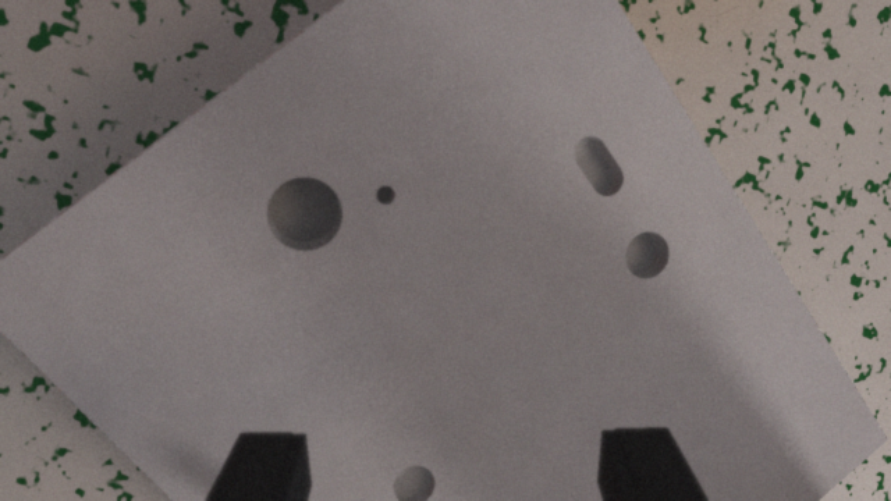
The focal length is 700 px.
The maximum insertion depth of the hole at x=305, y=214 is 1.6 centimetres.
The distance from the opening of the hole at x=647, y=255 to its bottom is 0.7 centimetres.
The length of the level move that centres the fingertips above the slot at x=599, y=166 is 6.7 centimetres.
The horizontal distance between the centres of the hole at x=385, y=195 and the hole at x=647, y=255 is 7.0 centimetres.
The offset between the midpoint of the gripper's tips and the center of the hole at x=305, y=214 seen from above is 4.1 centimetres.
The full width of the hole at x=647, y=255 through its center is 1.2 centimetres.
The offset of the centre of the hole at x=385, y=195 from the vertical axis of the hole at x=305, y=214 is 1.9 centimetres.
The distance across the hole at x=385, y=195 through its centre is 0.4 centimetres.
